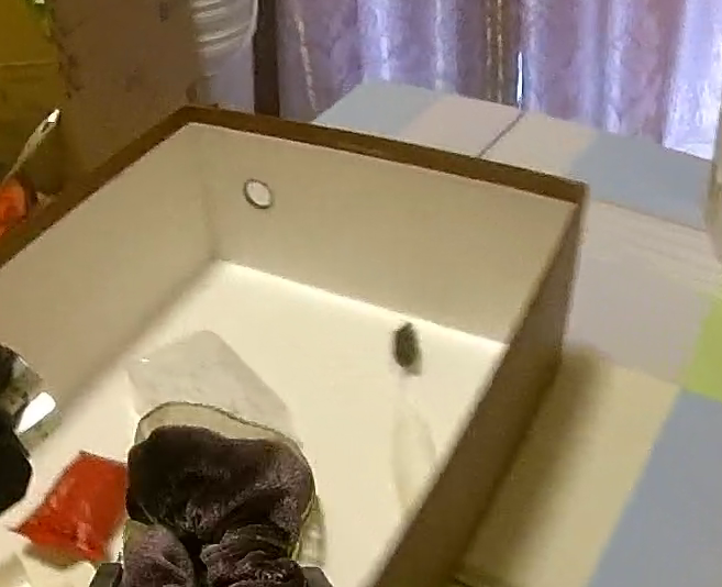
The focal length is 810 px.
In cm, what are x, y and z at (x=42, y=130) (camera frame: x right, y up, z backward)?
(-44.2, 24.0, -108.2)

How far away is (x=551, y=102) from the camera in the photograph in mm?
1541

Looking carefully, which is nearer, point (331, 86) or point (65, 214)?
point (65, 214)

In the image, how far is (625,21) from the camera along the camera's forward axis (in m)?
1.393

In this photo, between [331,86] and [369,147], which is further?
[331,86]

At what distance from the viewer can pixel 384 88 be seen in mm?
750

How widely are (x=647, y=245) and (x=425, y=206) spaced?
0.636 ft

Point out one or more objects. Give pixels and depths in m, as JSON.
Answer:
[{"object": "scrunchie", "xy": [217, 574], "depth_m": 0.119}]

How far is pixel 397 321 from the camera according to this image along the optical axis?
488mm

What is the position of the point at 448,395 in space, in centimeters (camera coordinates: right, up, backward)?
(4.8, -5.4, -43.9)

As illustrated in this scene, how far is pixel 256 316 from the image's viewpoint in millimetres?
498

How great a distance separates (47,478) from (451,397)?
21.9 cm

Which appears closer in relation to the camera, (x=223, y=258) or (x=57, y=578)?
(x=57, y=578)

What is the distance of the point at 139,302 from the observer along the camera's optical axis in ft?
1.604

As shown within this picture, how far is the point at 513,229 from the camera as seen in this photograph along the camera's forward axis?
1.406 ft

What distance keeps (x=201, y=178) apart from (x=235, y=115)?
0.181 feet

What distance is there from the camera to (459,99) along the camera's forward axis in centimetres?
72.9

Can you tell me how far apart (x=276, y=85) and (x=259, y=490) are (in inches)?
66.70
